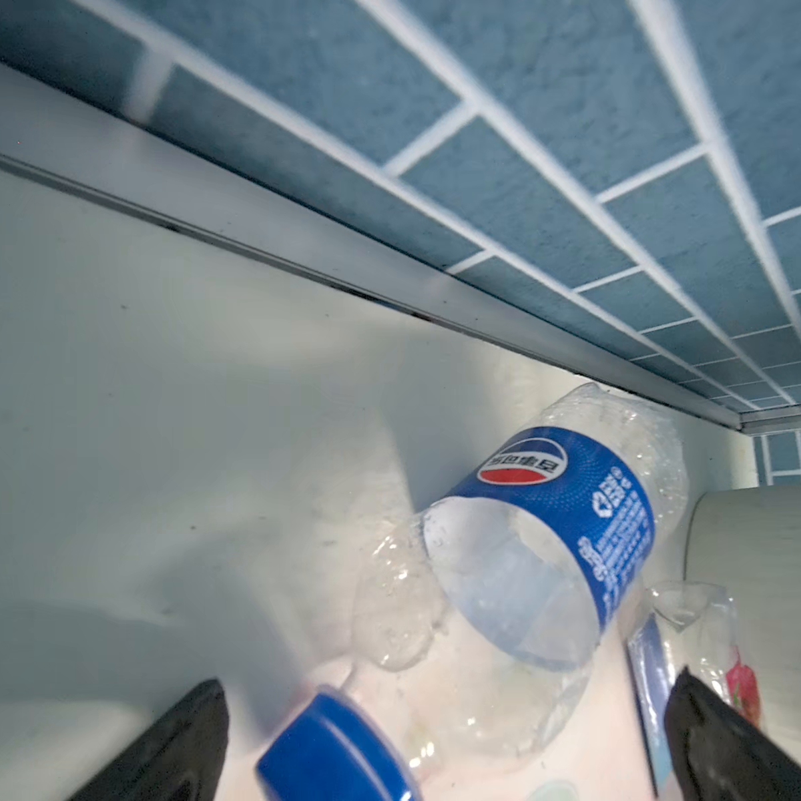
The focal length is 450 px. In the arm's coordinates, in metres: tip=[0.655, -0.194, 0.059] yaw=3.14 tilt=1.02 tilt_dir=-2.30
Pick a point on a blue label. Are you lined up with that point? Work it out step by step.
Blue label: at (552, 471)
Where the gripper would land if it went straight down: (332, 666)
Offset right in the picture ~ 0.038 m
Offset up in the picture ~ 0.048 m
Picture right, in the arm's axes = (cos(yaw), sin(yaw)) = (cos(3.14), sin(3.14)) = (-1.000, 0.002)
Picture up, in the arm's axes = (-sin(yaw), cos(yaw)) = (-0.002, -1.000)
Move = offset right * picture right + offset up * picture up = 0.038 * (-1.000, 0.002) + 0.048 * (-0.002, -1.000) = (-0.038, -0.048) m
New position = tip + move = (0.655, -0.194) + (-0.038, -0.048) = (0.617, -0.242) m
Distance to move = sqrt((-0.038)**2 + (-0.048)**2) = 0.061 m
Lined up (within 0.02 m)? 0.061 >= 0.02, so no
